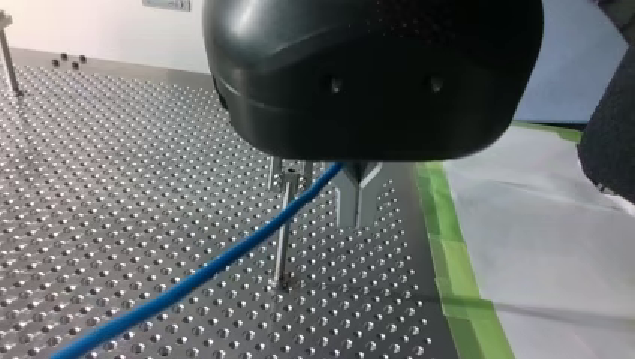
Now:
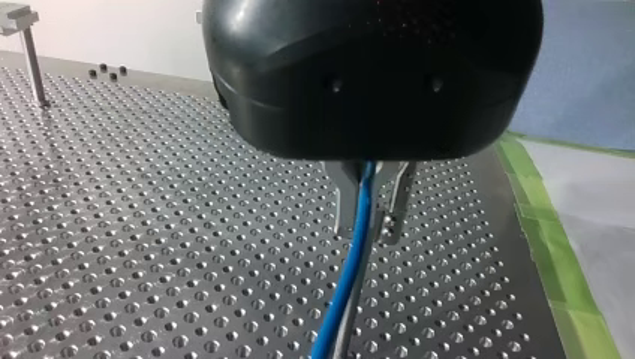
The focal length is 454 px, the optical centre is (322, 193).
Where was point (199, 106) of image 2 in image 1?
[156, 91]
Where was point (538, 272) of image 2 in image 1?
[424, 215]
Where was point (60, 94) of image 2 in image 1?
[30, 84]
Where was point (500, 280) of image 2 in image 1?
[396, 222]
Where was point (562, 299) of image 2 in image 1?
[438, 233]
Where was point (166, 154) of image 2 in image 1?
[133, 135]
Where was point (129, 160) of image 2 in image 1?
[102, 142]
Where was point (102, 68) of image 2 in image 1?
[63, 57]
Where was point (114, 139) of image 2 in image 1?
[87, 124]
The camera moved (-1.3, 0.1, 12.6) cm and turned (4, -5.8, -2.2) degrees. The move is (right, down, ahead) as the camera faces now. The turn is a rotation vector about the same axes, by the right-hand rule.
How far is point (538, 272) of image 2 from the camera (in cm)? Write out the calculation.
Same point in image 1: (424, 215)
Lens distortion: small
Without the rotation = (424, 215) rotated by (-4, 5.8, 2.2) degrees = (473, 253)
Parallax in x = 473 - 538 = -65 px
Pixels from centre = 473 - 322 = 151 px
Depth = (focal length * move right - pixels from centre * move ahead) / parallax = (454 * (-1.3) - 151 * 12.6) / (-65) = (-590.2 - 1902.6) / (-65) = -2492.8 / (-65) = 38.4 cm
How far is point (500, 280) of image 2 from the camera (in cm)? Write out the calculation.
Same point in image 1: (396, 222)
Lens distortion: small
Without the rotation = (396, 222) rotated by (-4, 5.8, 2.2) degrees = (443, 259)
Parallax in x = 443 - 500 = -57 px
Pixels from centre = 443 - 322 = 121 px
Depth = (focal length * move right - pixels from centre * move ahead) / parallax = (454 * (-1.3) - 121 * 12.6) / (-57) = (-590.2 - 1524.6) / (-57) = -2114.8 / (-57) = 37.1 cm
